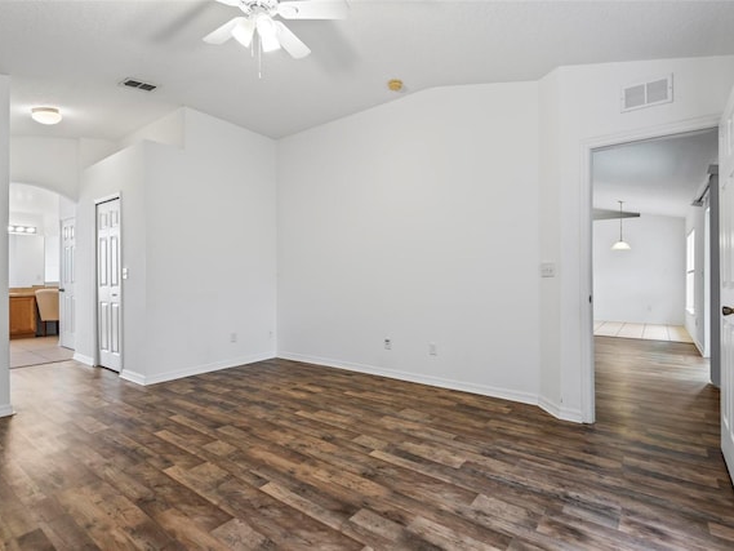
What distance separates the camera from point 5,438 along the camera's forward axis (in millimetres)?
3052

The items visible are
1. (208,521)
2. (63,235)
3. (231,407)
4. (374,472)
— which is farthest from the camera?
(63,235)

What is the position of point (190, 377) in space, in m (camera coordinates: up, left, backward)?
(-1.16, 2.00, -4.66)

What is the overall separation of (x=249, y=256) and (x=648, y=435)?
15.2 feet

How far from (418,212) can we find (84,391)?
3.85 m

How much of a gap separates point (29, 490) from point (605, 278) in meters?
11.4

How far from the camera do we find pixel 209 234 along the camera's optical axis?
4.99 m

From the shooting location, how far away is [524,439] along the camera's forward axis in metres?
2.75

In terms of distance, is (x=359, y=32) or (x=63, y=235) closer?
(x=359, y=32)

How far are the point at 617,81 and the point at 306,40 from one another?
7.88 feet

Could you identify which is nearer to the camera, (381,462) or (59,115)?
(381,462)

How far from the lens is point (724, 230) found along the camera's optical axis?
230 cm

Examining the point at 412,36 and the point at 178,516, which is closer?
the point at 178,516

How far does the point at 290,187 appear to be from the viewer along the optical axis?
18.2 feet

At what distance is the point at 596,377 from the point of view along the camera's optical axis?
4.50 m

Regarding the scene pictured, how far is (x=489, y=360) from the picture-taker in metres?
3.73

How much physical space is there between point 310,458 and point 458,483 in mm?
929

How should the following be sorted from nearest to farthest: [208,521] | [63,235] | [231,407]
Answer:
[208,521] < [231,407] < [63,235]

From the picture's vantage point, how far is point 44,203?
965cm

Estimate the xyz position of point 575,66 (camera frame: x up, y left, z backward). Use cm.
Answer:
(165, -165, -312)

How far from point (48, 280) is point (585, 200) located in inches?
471

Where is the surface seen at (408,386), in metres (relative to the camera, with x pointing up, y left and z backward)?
(-1.14, -0.43, -4.11)

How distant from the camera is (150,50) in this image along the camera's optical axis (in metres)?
3.37
